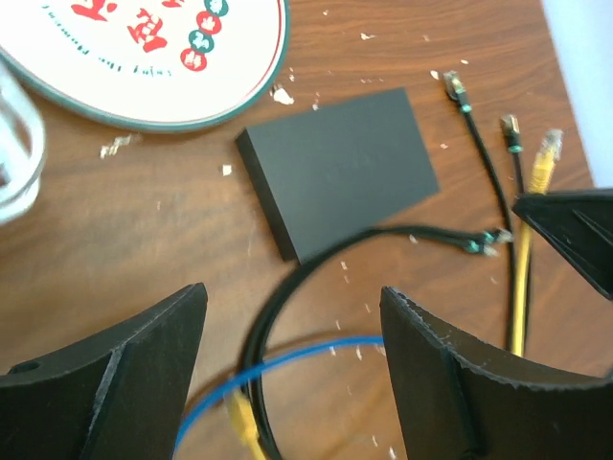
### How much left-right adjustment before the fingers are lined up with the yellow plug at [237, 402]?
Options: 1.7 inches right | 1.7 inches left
1.7 inches left

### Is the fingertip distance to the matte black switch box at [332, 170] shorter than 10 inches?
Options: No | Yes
Yes

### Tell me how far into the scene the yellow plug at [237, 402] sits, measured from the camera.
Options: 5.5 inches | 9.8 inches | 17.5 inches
9.8 inches

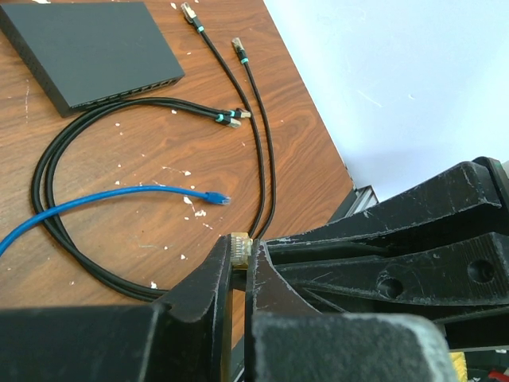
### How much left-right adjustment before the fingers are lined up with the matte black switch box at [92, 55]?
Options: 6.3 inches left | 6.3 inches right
6.3 inches left

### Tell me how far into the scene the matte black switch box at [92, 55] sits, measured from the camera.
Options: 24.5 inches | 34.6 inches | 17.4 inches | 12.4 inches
12.4 inches

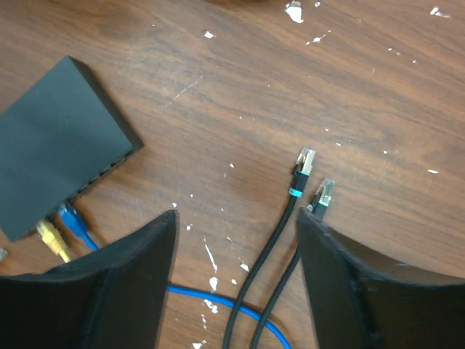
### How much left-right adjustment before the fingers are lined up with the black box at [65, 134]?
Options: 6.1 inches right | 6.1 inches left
6.1 inches left

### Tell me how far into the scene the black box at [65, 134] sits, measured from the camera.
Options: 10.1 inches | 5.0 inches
10.1 inches

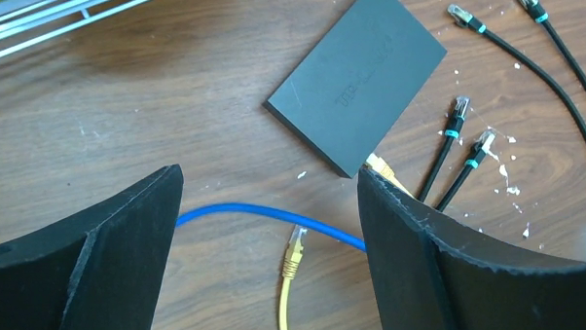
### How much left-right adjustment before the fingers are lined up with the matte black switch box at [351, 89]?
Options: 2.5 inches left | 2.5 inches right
2.5 inches right

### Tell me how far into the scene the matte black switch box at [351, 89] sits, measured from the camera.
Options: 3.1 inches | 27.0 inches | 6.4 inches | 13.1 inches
13.1 inches

